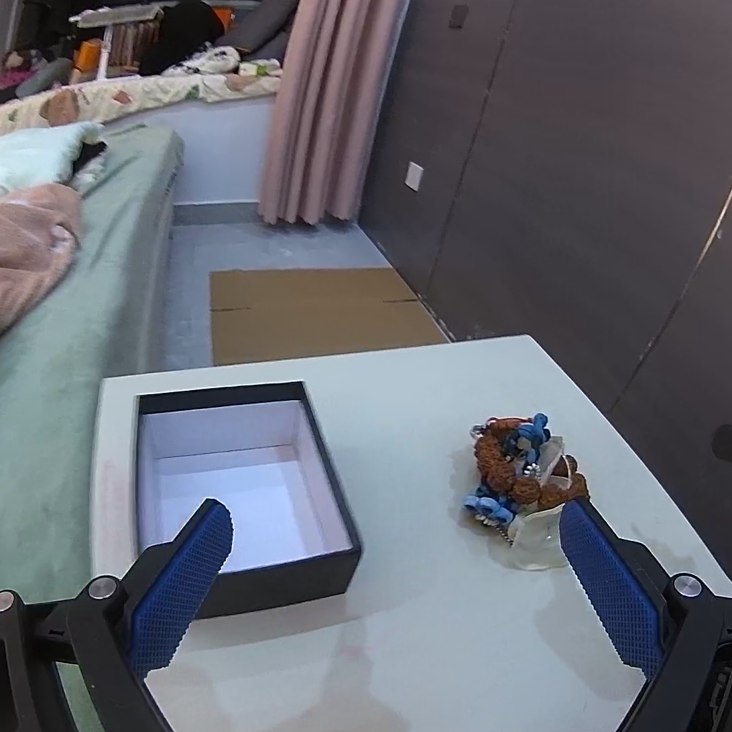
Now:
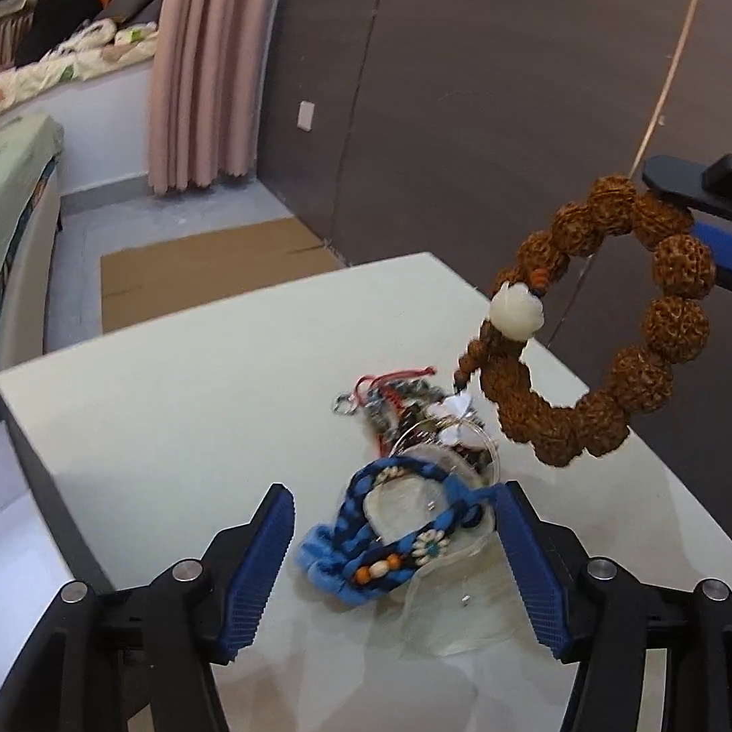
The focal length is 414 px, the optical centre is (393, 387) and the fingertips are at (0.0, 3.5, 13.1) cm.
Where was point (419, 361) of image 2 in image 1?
[523, 413]
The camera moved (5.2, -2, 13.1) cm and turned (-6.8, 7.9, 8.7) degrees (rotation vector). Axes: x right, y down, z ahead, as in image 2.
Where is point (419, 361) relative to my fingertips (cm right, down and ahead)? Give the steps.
Same point in image 1: (523, 413)
Lens distortion: too large to triangulate
Depth ≈ 24.9 cm
Right of the camera = (x - centre x) · depth / focal length = (419 - 393) · 24.9 / 414 = 1.6 cm
Down from the camera = (y - centre y) · depth / focal length = (361 - 387) · 24.9 / 414 = -1.6 cm
Offset = (right, down, depth) - fingertips = (1.6, -1.6, 24.9) - (0.0, 3.5, 13.1) = (1.6, -5.1, 11.8) cm
Between the fingers? no
